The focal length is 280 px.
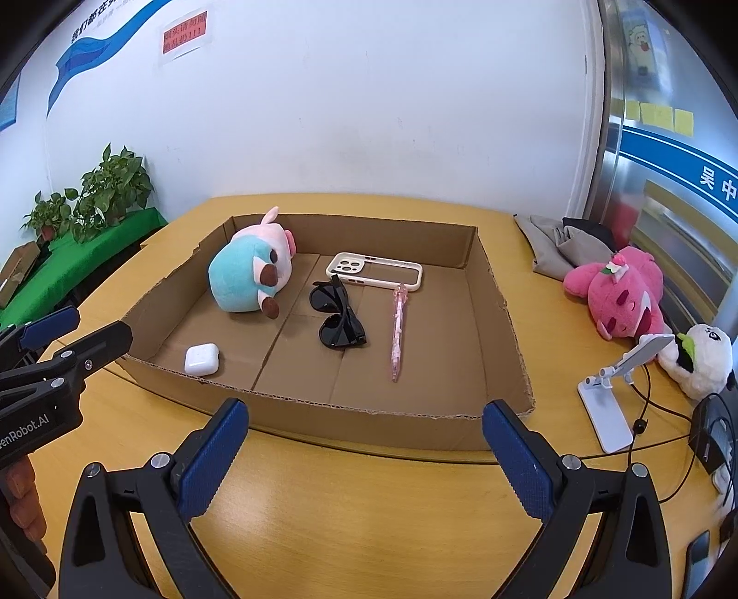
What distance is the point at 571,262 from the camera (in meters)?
0.480

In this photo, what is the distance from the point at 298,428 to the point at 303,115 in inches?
33.33

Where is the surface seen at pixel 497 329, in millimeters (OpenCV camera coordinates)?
(143, 12, 283)

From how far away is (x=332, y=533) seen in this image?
177 mm

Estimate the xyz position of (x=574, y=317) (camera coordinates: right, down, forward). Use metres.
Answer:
(0.355, -0.001, 0.387)

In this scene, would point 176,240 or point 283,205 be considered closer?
point 176,240

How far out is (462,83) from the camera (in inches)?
21.55

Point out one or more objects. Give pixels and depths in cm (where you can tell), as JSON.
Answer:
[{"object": "white earbud case", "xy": [202, 360], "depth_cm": 27.5}, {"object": "pink pen", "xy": [398, 332], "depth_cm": 33.3}, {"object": "white phone case", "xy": [374, 272], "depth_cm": 44.8}, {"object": "shallow cardboard box", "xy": [508, 332], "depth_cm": 25.3}, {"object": "pink plush", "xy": [618, 295]}, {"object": "panda plush", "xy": [701, 364]}]

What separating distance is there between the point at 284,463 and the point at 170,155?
1174 mm

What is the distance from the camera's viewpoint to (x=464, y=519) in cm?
18.2

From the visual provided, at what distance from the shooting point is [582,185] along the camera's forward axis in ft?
2.096

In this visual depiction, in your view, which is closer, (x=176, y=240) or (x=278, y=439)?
(x=278, y=439)

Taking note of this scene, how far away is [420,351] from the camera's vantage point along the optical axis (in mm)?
324

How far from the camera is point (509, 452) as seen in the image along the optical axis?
0.081m

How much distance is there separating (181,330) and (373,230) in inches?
13.14

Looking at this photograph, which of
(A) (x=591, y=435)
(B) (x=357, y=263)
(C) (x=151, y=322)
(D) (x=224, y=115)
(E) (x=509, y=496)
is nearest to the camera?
(E) (x=509, y=496)

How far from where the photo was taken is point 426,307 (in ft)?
1.267

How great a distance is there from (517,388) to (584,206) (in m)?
0.872
